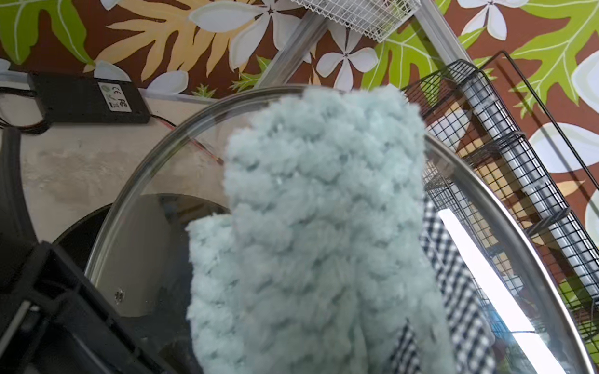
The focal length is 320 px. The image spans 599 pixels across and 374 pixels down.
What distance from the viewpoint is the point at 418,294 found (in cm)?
7.1

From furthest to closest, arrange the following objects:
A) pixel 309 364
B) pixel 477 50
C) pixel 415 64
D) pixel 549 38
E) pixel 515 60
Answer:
pixel 415 64 → pixel 477 50 → pixel 515 60 → pixel 549 38 → pixel 309 364

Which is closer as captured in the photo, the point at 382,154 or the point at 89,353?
the point at 382,154

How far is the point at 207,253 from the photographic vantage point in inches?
3.73

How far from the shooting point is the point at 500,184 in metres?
0.475

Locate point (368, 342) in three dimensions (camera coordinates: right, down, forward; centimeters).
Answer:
(1.5, 3.2, 6.8)

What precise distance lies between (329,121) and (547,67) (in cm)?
52.1

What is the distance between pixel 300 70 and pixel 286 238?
732mm

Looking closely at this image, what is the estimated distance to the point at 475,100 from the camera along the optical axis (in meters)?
0.475

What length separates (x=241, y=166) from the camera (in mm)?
67

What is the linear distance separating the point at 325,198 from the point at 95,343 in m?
0.102

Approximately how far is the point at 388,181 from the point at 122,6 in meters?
0.571

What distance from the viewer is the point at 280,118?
6.6 centimetres

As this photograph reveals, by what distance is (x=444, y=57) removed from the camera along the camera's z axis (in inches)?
19.73

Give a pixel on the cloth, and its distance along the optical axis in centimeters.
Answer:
[322,248], 6.4 centimeters

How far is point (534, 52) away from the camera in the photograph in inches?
17.70

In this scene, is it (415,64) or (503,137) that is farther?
(415,64)

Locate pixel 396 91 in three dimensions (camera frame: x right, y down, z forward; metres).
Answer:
(0.022, -0.020, 0.073)
